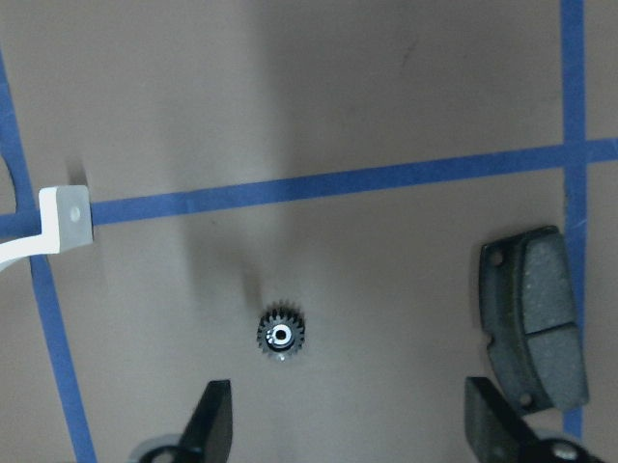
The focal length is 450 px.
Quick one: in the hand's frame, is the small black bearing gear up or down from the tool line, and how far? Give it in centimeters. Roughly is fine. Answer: On the wrist cam picture, the small black bearing gear is away from where the fingers aim, vertically, by 1 cm up.
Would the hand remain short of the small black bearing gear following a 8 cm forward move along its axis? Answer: no
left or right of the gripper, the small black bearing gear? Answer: To bring the tool in line with the small black bearing gear, nudge it left.
